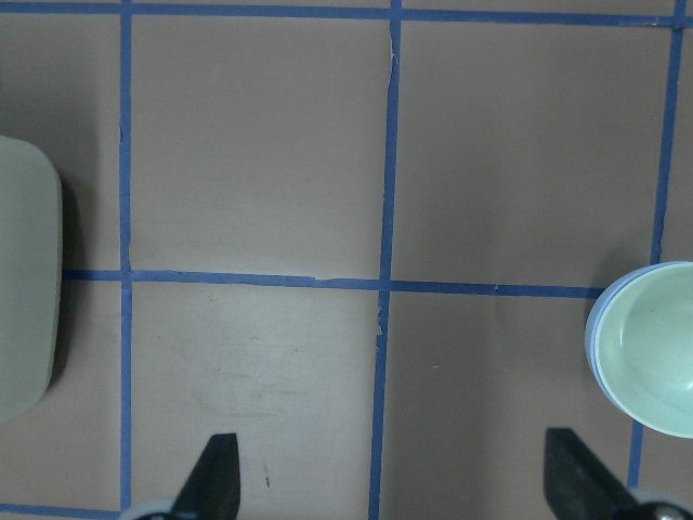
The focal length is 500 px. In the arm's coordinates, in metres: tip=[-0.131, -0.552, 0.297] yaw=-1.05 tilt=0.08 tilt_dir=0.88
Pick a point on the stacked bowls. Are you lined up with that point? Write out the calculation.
Stacked bowls: at (655, 363)
Spot straight below the gripper: (375, 311)
Gap right in the image ≈ 0.249 m
Gap up in the image ≈ -0.050 m
Image right, in the arm's axes = (cos(yaw), sin(yaw)) = (cos(-1.05), sin(-1.05)) = (0.498, -0.867)
Image up, in the arm's axes = (-sin(yaw), cos(yaw)) = (0.867, 0.498)
Move = gap right × image right + gap up × image up = 0.249 × (0.498, -0.867) + (-0.050) × (0.867, 0.498) = (0.081, -0.241) m
Target = tip + move = (-0.131, -0.552) + (0.081, -0.241) = (-0.050, -0.793) m
Distance to move = √(0.081² + (-0.241)²) = 0.254 m
Lined up (within 0.02 m)? 0.254 ≥ 0.02, so no
